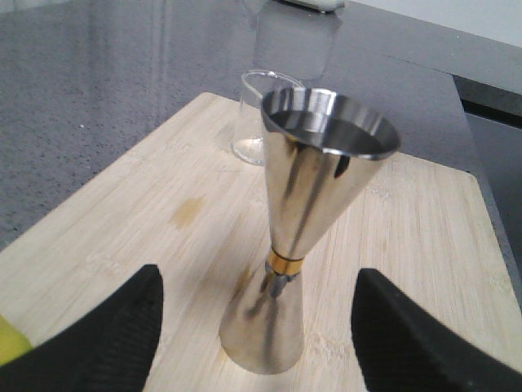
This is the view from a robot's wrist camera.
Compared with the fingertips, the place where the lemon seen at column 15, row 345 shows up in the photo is lower.
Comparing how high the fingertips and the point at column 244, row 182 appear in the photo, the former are lower.
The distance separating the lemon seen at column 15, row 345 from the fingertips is 0.09 metres.
